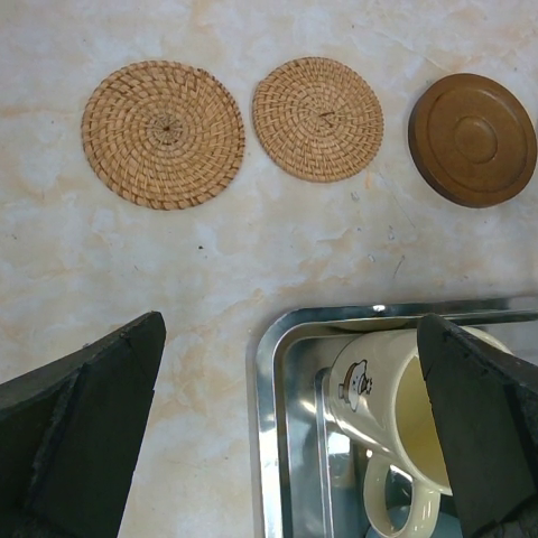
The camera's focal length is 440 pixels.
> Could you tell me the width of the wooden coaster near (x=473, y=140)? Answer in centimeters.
10.8
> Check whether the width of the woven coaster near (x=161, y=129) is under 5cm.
No.
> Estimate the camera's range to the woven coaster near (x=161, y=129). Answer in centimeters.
29.5
